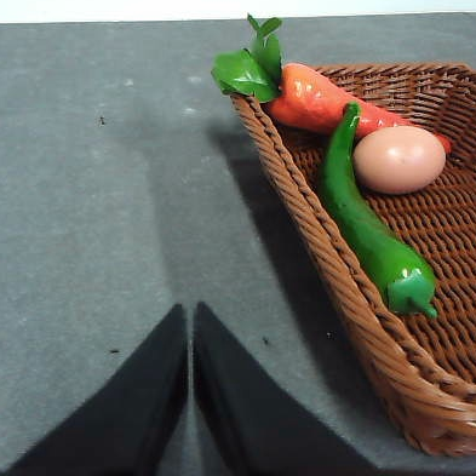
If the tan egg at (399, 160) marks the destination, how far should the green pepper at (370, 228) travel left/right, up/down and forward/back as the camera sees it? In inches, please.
right: 1.5 inches / up: 1.5 inches / forward: 2.4 inches
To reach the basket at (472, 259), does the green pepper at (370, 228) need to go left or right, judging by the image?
right
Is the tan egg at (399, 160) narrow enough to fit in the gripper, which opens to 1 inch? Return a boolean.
false
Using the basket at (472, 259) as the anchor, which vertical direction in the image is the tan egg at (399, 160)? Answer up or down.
up
